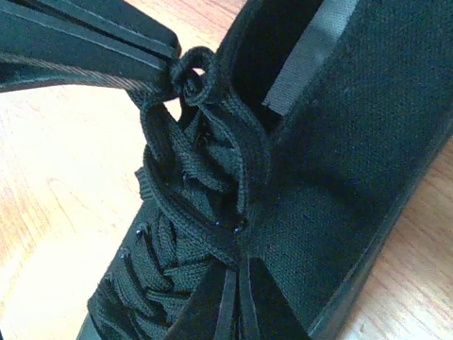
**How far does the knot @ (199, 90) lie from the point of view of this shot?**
The camera is 9.1 centimetres from the knot @ (199, 90).

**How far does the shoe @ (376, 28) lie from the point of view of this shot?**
The camera is 8.9 centimetres from the shoe @ (376, 28).

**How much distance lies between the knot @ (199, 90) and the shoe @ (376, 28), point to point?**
I'd say 4.5 centimetres.

